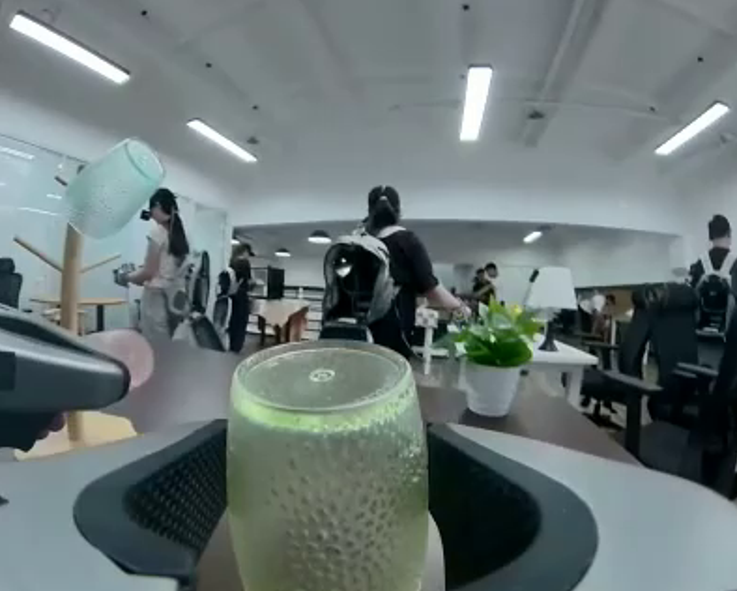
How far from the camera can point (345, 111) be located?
3621mm

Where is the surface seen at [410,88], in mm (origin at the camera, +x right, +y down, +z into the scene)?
(599, -2631, 3131)

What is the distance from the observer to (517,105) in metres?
3.066

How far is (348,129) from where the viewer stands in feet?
13.340

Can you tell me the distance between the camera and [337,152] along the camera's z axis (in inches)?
170.49

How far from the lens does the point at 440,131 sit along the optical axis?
3960 mm

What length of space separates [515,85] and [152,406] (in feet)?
13.910

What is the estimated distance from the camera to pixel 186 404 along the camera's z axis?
416 millimetres

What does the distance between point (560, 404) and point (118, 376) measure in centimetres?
72.6

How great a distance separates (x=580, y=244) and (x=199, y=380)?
21.034ft

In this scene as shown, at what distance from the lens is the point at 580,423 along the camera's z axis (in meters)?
0.451

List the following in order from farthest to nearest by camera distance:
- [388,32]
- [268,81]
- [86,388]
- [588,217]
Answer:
1. [588,217]
2. [268,81]
3. [388,32]
4. [86,388]

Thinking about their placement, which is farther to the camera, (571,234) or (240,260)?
(571,234)

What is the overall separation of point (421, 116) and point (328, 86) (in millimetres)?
1394

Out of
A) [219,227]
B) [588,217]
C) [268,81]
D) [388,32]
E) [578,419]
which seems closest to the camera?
[578,419]

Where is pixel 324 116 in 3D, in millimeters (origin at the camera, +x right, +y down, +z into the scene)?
(-607, -2673, 3741)

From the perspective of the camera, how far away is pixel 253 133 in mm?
3956

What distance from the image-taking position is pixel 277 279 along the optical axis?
3786 mm

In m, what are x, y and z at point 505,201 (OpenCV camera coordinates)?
(2.084, -1.391, 3.967)

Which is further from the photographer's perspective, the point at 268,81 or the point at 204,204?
the point at 204,204

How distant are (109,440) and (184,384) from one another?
0.269m

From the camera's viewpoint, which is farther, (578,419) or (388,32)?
(388,32)

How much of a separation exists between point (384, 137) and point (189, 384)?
4.583 metres
